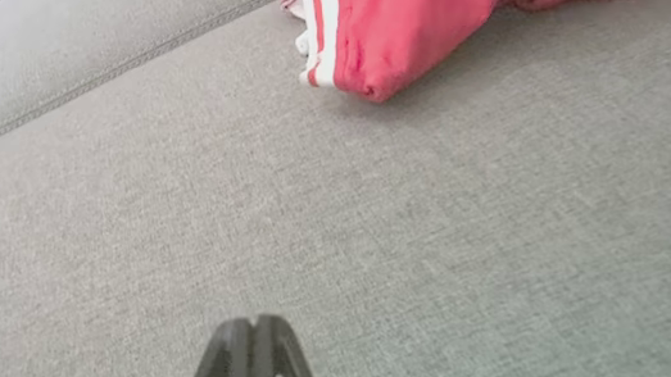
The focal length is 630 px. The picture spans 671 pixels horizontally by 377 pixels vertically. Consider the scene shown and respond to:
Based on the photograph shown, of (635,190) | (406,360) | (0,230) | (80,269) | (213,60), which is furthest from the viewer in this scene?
(213,60)

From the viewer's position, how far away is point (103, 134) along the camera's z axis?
331 millimetres

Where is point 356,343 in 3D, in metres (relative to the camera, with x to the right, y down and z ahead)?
(0.006, 0.043, 0.174)

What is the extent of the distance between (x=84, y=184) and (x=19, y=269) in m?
0.06

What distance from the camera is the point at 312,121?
26.7cm

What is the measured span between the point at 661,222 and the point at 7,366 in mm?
207

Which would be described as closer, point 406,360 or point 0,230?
point 406,360

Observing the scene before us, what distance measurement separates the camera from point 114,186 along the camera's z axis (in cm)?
27.3

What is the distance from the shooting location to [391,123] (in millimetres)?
248

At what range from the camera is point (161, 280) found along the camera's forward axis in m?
0.21

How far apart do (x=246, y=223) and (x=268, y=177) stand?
25 mm

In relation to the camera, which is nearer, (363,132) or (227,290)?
(227,290)

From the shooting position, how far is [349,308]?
0.18 meters

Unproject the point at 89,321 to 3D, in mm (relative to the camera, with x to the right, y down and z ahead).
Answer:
(-85, 45, 207)

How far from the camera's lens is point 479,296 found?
176 mm

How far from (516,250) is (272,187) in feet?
0.30

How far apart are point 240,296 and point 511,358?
0.272ft

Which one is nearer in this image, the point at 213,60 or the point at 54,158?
the point at 54,158

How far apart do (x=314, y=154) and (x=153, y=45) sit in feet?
1.32

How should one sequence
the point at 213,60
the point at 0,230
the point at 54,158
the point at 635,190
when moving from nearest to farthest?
the point at 635,190 → the point at 0,230 → the point at 54,158 → the point at 213,60

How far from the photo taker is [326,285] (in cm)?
19.2

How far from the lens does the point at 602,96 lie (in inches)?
9.00

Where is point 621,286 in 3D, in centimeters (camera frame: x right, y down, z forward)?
(7.2, 2.5, 16.9)
